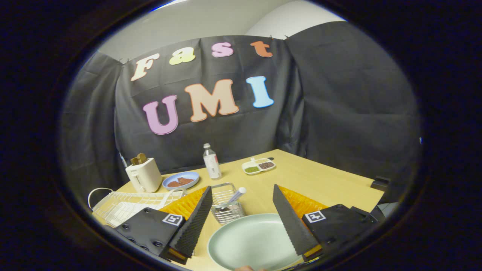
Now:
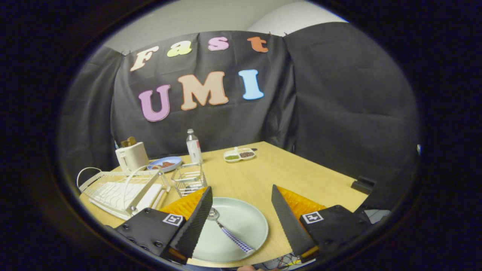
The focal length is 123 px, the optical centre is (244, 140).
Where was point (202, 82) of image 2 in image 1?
[210, 91]
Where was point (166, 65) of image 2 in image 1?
[169, 74]
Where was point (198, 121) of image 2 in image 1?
[209, 132]
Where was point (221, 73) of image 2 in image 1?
[229, 81]
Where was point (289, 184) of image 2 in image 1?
[314, 191]
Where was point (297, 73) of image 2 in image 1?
[303, 78]
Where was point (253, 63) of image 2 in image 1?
[260, 69]
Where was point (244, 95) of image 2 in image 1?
[254, 103]
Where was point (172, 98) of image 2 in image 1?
[180, 110]
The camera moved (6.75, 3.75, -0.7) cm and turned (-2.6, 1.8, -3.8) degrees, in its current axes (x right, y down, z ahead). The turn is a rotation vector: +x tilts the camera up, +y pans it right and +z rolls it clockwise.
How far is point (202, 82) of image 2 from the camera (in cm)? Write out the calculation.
In image 1: (210, 91)
Lens distortion: too large to triangulate
Depth by eye: about 79.1 cm
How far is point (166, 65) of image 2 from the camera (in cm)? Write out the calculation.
In image 1: (169, 74)
Lens distortion: too large to triangulate
Depth by eye: about 67.8 cm
